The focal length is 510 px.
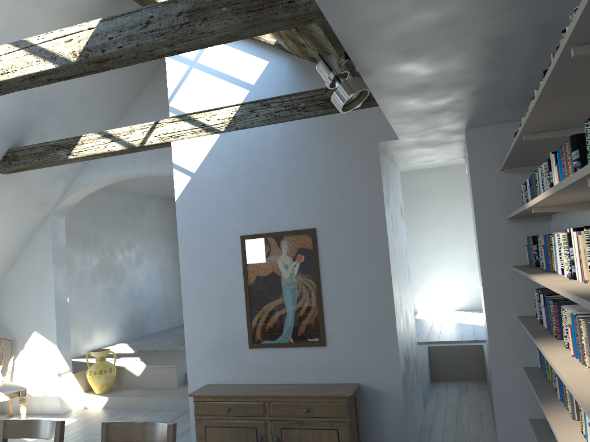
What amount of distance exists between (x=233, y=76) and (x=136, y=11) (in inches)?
78.8

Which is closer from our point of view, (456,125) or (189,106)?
(456,125)

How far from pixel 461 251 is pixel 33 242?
769cm

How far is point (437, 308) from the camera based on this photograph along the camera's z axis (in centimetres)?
1038

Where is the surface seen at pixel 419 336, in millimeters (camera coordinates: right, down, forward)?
(1856, 1728, 7604)

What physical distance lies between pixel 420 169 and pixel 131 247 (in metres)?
6.15

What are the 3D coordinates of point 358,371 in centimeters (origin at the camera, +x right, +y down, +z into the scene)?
(55, 130, 440)

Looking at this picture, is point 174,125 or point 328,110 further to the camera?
point 174,125

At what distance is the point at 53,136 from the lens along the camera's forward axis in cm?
613

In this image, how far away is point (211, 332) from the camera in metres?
4.85

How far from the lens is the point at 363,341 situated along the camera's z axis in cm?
440

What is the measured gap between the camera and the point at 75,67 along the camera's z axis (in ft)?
10.2

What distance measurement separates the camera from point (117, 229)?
10.1 metres

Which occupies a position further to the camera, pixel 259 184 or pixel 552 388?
pixel 259 184

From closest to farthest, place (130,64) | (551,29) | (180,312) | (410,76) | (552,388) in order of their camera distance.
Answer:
(551,29)
(410,76)
(130,64)
(552,388)
(180,312)

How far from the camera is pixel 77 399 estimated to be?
7.14m

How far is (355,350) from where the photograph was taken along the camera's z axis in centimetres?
442

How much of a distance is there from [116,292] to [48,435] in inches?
280

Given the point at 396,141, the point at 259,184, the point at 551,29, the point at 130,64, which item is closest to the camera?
the point at 551,29

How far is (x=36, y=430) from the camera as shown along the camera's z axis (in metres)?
3.05

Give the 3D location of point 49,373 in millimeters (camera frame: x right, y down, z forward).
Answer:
(-3351, 2091, 6984)

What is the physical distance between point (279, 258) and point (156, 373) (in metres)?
3.68

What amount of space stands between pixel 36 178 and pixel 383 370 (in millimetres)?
4851
